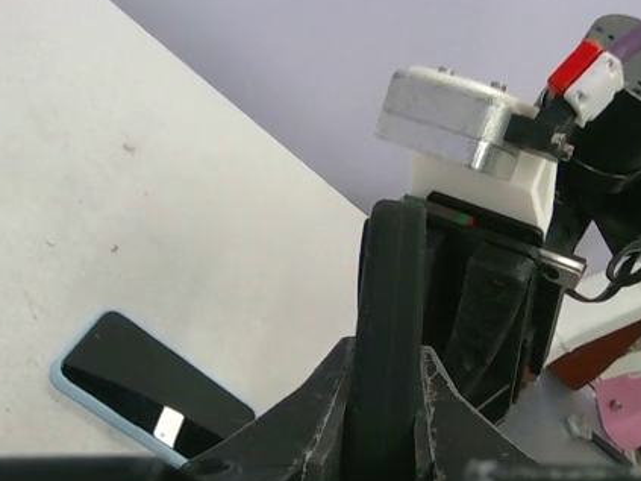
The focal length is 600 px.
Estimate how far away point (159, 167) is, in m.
0.57
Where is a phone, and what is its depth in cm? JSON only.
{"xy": [125, 375], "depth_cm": 42.6}
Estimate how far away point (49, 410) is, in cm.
38.7
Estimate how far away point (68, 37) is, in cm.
57.2
